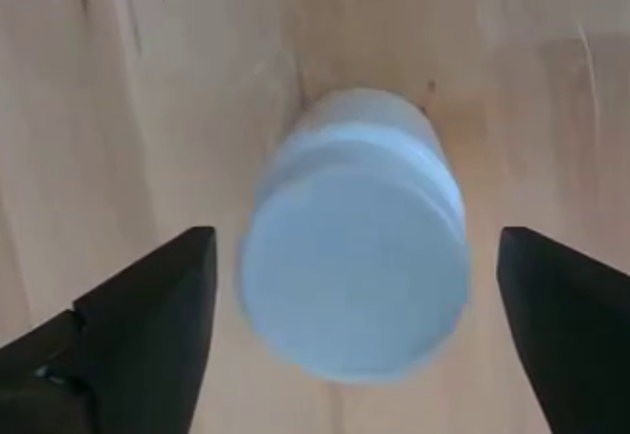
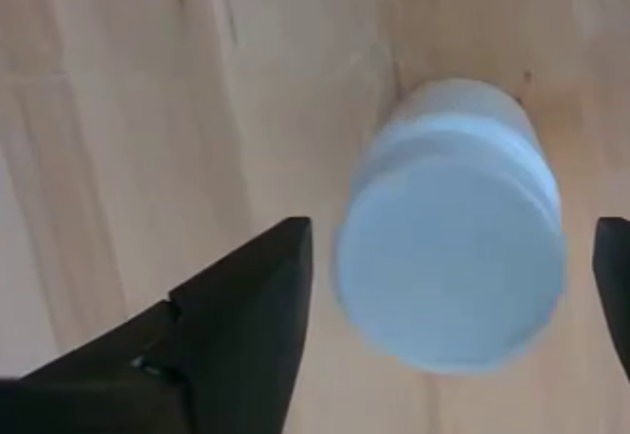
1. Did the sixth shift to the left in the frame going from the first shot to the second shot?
no
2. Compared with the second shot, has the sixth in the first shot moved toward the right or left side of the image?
left
